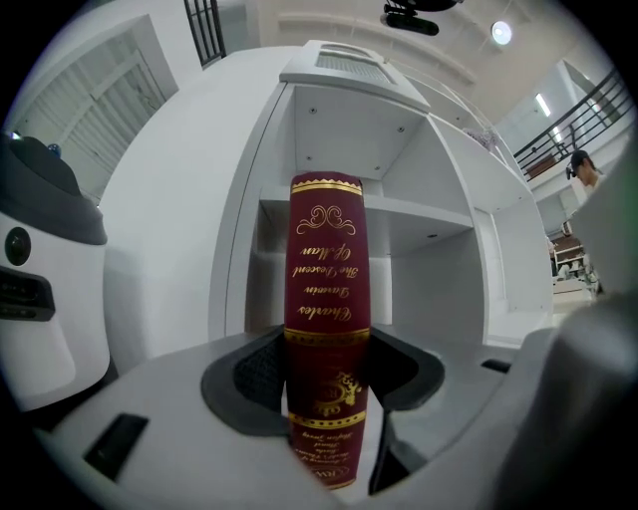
Prompt: is the spot at (246, 223) nearer to camera compared to the dark red book near (327, 300)
Response: no

Prompt: is the spot at (310, 283) nearer to camera compared to the spot at (181, 270)
Response: yes

Prompt: is the spot at (351, 152) nearer to camera compared to the spot at (411, 318)
Response: no

Prompt: is the spot at (315, 362) nearer to camera compared to the spot at (450, 179)
Response: yes

Prompt: How far is it from the spot at (315, 362) over to the dark red book near (327, 300), in centimetres? Round it.
Response: roughly 4 cm

Prompt: Q: distance between the spot at (411, 318) and the spot at (181, 270), in centimetres? Round it.
Response: About 54 cm apart.

Prompt: Find the real distance, not the image one, between the spot at (310, 283) and the spot at (351, 152). (in centimetres) Round it.
Response: 36 cm or so.

Prompt: Estimate, in the real 3D scene, the distance from the spot at (450, 179) to the spot at (246, 223). (in centimetres) Round it.
Response: About 28 cm.

